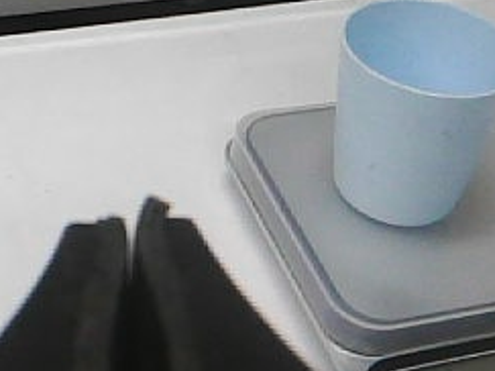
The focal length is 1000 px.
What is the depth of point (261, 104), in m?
0.584
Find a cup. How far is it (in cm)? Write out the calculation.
Location: (426, 68)
Opposite edges: (418, 224), (434, 3)
Span in the image = sqrt((434 - 418)^2 + (224 - 3)^2) = 222 px
Actual span ≈ 9.9 cm
Depth = focal length * actual span / span in the image = 1000 * 9.9 / 222 = 44.6 cm
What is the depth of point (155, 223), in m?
0.120
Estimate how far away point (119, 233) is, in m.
0.120
